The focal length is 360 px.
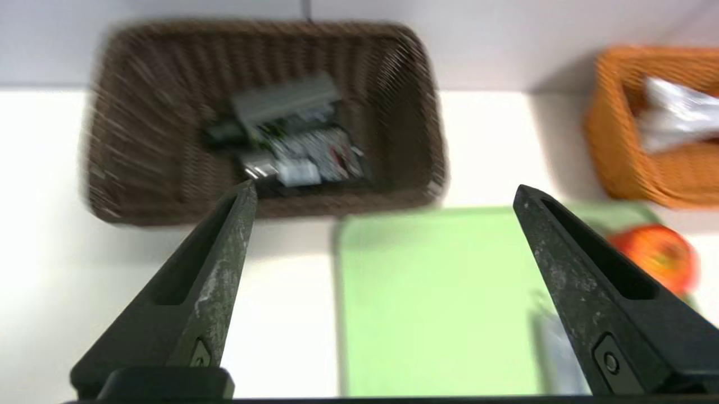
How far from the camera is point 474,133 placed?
0.458 metres

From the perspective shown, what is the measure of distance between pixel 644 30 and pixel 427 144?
29.9 centimetres

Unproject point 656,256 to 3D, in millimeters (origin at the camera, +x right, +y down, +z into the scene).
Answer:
(283, 50, 341)

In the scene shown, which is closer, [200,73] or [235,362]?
[235,362]

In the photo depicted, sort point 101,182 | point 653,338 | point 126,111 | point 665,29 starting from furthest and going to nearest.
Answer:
1. point 665,29
2. point 126,111
3. point 101,182
4. point 653,338

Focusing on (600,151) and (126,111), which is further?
(600,151)

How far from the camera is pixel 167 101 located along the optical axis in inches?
15.42

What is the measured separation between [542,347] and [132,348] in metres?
0.393

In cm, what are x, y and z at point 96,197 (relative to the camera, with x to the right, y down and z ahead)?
(-20.6, -0.5, 28.1)

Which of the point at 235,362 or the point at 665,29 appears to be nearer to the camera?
the point at 235,362

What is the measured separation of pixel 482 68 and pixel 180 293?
1.465 feet

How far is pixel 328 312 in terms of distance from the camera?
361 millimetres

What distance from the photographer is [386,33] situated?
36.1cm

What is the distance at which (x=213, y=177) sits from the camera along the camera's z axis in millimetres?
395

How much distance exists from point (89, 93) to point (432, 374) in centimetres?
50.0

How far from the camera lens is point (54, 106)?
0.418 meters

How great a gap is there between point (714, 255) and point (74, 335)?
69.4 centimetres

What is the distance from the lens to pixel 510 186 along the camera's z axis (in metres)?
0.434

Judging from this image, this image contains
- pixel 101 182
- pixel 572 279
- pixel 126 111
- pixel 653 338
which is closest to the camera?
pixel 653 338

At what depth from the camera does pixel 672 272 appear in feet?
1.104

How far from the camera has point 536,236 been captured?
10.9 cm

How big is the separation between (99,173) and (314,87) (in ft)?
0.666

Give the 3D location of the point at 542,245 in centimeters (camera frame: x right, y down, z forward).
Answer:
(5.4, 1.2, 10.5)
